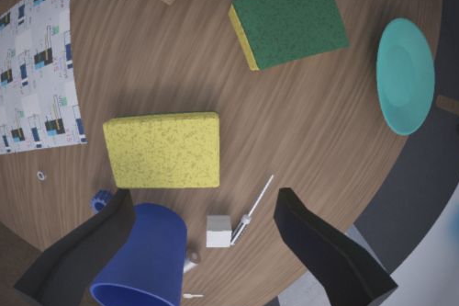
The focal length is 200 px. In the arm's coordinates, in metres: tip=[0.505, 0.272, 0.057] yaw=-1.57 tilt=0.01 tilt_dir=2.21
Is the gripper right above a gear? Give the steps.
Gear: at (101, 198)
Spot straight below the gripper: (205, 158)
Gap right in the picture ≈ -0.125 m
Gap up in the picture ≈ -0.056 m
Picture right, in the arm's axes = (cos(yaw), sin(yaw)) = (cos(-1.57), sin(-1.57)) = (0.001, -1.000)
Picture up, in the arm's axes = (-sin(yaw), cos(yaw)) = (1.000, 0.001)
Move = gap right × picture right + gap up × picture up = -0.125 × (0.001, -1.000) + (-0.056) × (1.000, 0.001) = (-0.056, 0.125) m
Goal = tip + move = (0.505, 0.272) + (-0.056, 0.125) = (0.449, 0.397) m
Distance to move = √((-0.056)² + 0.125²) = 0.137 m
Lined up (within 0.02 m)? 0.137 ≥ 0.02, so no
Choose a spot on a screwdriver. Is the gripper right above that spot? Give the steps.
Screwdriver: at (247, 217)
Spot straight below the gripper: (205, 158)
Gap right in the picture ≈ 0.049 m
Gap up in the picture ≈ -0.086 m
Picture right, in the arm's axes = (cos(yaw), sin(yaw)) = (cos(-1.57), sin(-1.57)) = (0.001, -1.000)
Picture up, in the arm's axes = (-sin(yaw), cos(yaw)) = (1.000, 0.001)
Move = gap right × picture right + gap up × picture up = 0.049 × (0.001, -1.000) + (-0.086) × (1.000, 0.001) = (-0.086, -0.049) m
Goal = tip + move = (0.505, 0.272) + (-0.086, -0.049) = (0.419, 0.223) m
Distance to move = √((-0.086)² + (-0.049)²) = 0.099 m
Lined up (within 0.02 m)? 0.099 ≥ 0.02, so no
